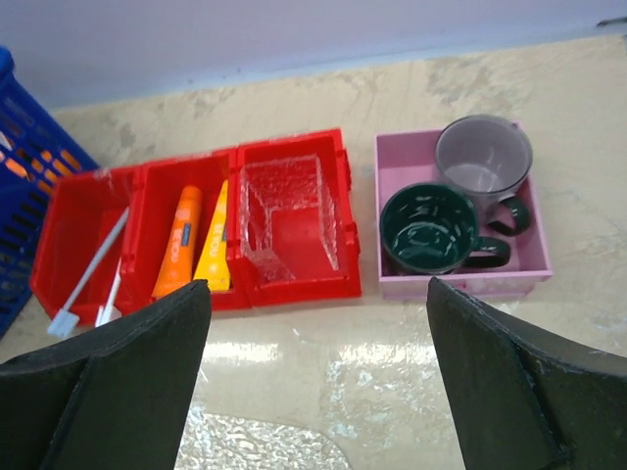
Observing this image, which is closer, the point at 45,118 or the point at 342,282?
the point at 342,282

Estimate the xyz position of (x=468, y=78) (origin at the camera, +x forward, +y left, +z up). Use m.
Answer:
(0.512, -0.197, 0.217)

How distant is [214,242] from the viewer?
1.436 feet

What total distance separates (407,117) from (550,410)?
48.5cm

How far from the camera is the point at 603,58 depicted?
48.6 cm

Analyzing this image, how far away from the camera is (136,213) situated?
43.0 cm

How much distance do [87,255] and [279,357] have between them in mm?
293

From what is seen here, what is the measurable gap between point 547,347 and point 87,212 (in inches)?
21.99

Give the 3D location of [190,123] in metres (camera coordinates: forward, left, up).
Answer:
(0.576, 0.196, 0.176)

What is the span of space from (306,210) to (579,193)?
31.2 centimetres

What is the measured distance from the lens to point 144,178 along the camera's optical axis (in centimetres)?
44.7

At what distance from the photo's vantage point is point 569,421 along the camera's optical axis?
63mm

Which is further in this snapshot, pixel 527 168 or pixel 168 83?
pixel 168 83

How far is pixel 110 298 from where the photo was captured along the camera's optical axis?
42.7 centimetres

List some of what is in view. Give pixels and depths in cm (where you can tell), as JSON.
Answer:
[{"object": "clear small container", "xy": [289, 210]}, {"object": "orange tube", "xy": [178, 244], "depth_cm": 44.5}, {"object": "pink box", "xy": [392, 176], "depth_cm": 47.0}, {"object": "yellow tube", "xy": [217, 250], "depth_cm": 43.3}]

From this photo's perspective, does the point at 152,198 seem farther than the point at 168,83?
No

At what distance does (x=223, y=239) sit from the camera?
17.22 inches

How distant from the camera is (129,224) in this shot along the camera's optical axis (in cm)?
42.8
